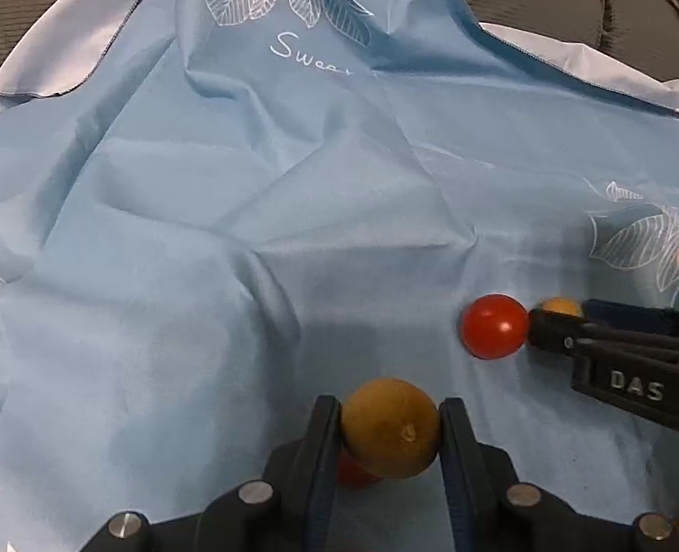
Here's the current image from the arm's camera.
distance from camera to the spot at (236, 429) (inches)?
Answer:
5.4 in.
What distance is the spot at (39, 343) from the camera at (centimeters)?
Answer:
16.4 cm.
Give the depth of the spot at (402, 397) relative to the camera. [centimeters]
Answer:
10.7 cm.
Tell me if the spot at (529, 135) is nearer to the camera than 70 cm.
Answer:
Yes.
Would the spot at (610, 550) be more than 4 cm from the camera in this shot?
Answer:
Yes.
